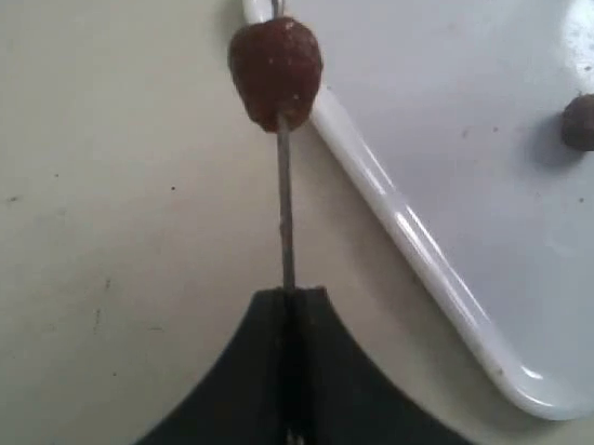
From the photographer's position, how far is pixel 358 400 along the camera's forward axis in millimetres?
76

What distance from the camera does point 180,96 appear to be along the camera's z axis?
26.1cm

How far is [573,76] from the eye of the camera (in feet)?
0.919

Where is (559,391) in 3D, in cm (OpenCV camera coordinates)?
(11.3, 7.3, 24.1)

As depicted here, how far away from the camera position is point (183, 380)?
235mm

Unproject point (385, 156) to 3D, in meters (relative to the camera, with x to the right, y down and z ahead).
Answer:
(0.044, -0.033, 0.262)

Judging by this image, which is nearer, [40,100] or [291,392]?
[291,392]

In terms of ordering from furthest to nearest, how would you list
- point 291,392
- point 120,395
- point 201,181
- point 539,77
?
point 539,77
point 201,181
point 120,395
point 291,392

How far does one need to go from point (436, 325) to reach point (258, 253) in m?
0.088

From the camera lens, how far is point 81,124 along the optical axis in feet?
0.832

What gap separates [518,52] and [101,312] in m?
0.244

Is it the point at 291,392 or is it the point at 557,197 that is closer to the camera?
the point at 291,392

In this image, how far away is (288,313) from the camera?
10.5 cm

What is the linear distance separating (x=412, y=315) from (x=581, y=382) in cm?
7.7

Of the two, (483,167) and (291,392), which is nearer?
(291,392)

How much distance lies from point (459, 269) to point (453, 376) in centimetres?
4.7

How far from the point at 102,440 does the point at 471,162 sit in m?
0.209

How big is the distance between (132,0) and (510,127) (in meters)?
0.204

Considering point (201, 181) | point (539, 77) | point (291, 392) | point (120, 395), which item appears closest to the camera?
point (291, 392)

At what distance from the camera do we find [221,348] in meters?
0.239

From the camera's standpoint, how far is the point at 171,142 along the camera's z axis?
0.256 m

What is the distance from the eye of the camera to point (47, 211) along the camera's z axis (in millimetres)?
244

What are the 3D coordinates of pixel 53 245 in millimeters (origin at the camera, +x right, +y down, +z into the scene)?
(-110, 10, 241)
